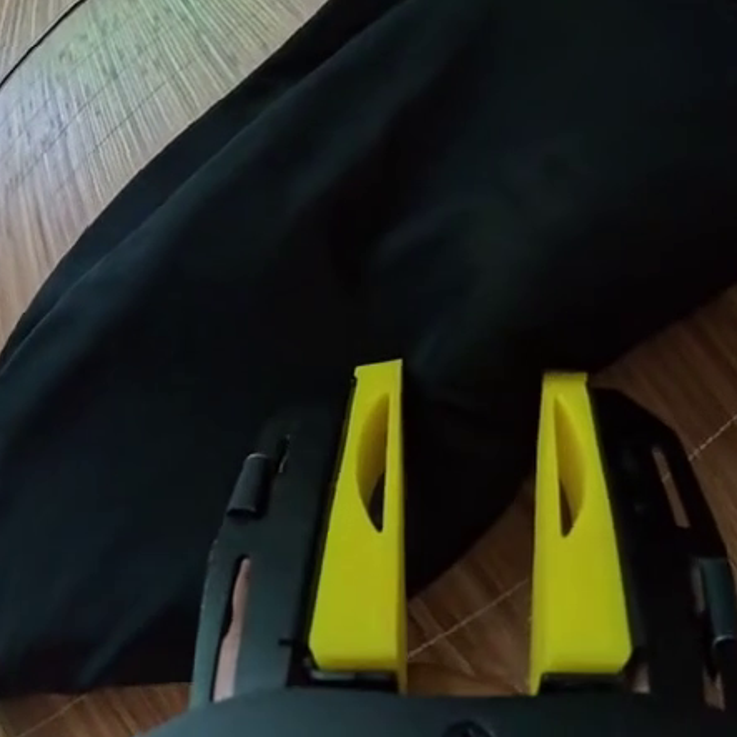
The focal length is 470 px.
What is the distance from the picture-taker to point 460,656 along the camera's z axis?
0.675ft

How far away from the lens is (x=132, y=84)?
358mm

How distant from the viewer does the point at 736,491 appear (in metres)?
0.17

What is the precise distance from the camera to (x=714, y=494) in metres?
0.17

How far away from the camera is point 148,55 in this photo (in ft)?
1.18

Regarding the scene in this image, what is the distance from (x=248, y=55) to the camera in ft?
1.04

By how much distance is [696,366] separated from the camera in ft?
0.62

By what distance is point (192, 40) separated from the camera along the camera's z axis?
1.132 ft

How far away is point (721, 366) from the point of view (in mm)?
183
